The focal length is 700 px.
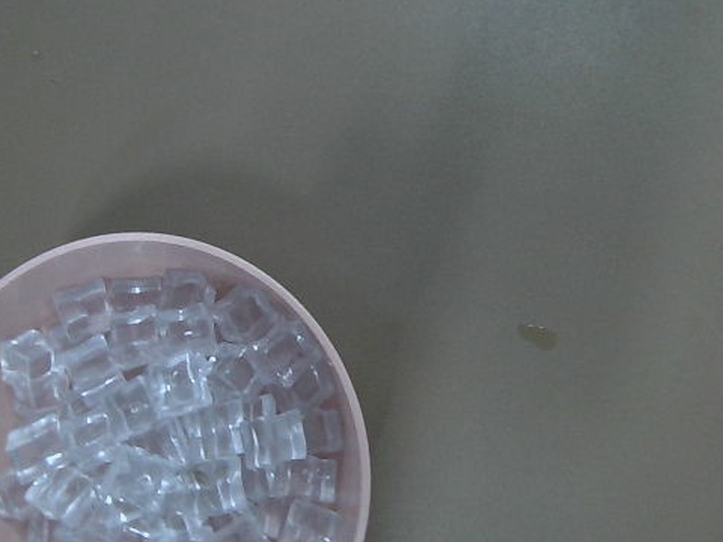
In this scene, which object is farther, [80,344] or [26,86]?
[26,86]

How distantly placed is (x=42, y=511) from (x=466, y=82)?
0.308 meters

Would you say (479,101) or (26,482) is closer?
(26,482)

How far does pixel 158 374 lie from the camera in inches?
12.92

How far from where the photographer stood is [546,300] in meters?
0.378

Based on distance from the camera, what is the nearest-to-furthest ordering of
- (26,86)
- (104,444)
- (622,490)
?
(104,444)
(622,490)
(26,86)

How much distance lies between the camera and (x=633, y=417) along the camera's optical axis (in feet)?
1.219

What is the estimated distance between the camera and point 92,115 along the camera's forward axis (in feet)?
1.313

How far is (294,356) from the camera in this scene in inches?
12.87

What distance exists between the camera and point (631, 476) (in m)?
0.370

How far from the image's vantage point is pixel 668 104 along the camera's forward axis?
0.378 metres

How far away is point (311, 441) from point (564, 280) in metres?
0.159

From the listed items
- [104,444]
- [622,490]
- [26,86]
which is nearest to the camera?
[104,444]

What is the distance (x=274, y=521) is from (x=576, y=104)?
268mm

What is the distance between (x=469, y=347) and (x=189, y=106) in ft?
0.685

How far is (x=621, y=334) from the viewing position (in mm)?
374

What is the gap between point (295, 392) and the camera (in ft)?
1.083

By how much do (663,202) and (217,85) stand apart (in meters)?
0.255

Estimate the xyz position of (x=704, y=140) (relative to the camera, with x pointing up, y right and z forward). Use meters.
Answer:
(0.070, 0.184, 0.376)

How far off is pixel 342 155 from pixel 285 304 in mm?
114

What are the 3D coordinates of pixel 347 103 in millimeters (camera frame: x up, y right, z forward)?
(95, -8, 390)

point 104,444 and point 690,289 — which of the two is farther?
point 690,289

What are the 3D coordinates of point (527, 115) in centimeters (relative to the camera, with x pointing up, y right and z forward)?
(8.6, 9.1, 38.3)
